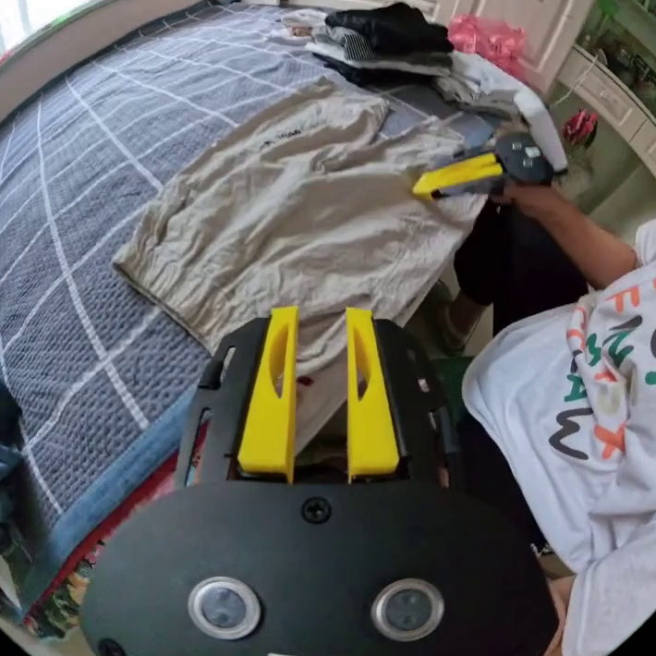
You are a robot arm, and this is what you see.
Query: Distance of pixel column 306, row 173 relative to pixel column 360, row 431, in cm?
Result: 29.0 cm
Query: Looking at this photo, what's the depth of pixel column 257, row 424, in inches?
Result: 2.9 in
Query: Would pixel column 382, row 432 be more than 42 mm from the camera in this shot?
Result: yep
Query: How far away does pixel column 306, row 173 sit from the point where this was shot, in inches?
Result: 10.6 in
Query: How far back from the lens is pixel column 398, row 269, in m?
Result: 0.271 m
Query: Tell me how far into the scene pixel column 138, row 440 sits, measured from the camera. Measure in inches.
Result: 7.4 in
